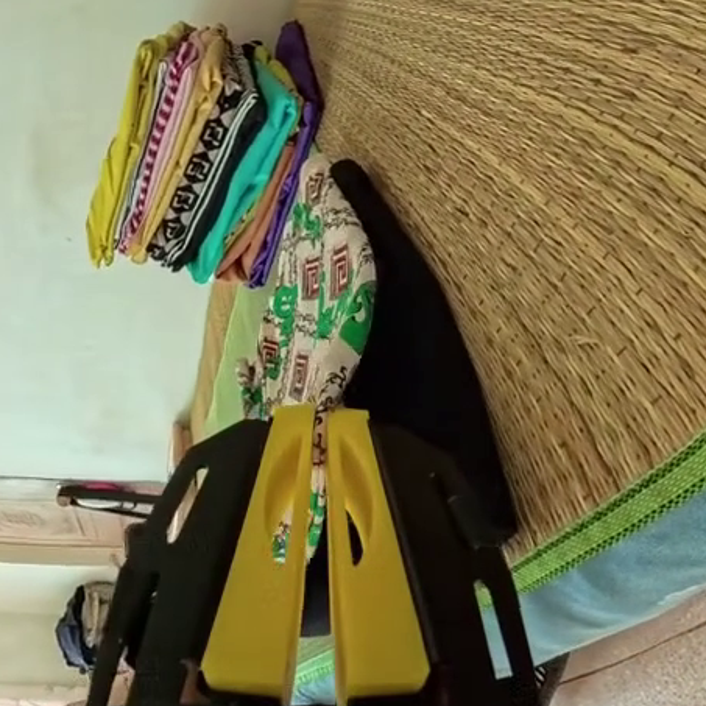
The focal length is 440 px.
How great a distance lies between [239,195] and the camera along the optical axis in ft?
2.07

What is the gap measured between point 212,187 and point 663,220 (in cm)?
60.8

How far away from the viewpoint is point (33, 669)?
2.23 meters

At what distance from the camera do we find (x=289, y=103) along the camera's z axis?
55.4 centimetres

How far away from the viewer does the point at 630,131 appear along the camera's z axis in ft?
0.55

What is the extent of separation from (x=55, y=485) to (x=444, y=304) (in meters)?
2.18

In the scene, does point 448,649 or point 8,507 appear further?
point 8,507

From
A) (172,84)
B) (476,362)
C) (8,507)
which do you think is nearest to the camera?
(476,362)

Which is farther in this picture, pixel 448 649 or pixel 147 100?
pixel 147 100

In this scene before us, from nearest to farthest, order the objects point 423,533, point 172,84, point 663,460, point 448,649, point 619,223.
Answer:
point 448,649 → point 423,533 → point 663,460 → point 619,223 → point 172,84

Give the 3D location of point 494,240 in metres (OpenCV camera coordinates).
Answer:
(0.085, -0.068, 0.255)

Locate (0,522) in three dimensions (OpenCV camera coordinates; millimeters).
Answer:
(-2034, 910, 1874)

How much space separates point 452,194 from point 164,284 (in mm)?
1130

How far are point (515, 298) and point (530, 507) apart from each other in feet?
0.36

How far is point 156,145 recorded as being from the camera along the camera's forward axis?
0.56m

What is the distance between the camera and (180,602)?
0.06m

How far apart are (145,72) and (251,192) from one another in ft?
0.78

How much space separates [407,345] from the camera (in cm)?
28.2

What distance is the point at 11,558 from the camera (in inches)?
81.20

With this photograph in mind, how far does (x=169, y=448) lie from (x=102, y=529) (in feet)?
3.32

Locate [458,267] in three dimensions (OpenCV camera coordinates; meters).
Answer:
(0.070, -0.058, 0.287)

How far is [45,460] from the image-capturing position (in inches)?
62.83
